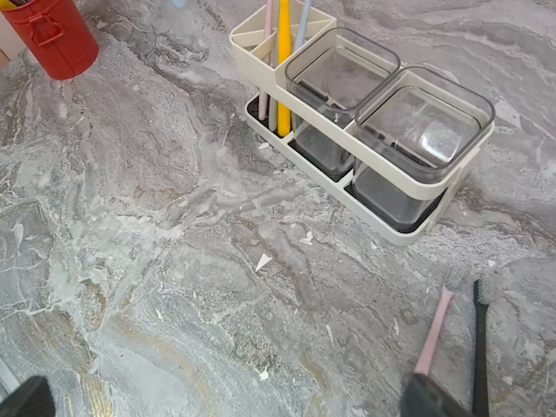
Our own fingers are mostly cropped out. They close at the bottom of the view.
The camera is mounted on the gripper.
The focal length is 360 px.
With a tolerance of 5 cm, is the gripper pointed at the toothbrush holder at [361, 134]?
no
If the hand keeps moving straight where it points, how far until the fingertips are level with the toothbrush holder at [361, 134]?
approximately 0.218 m
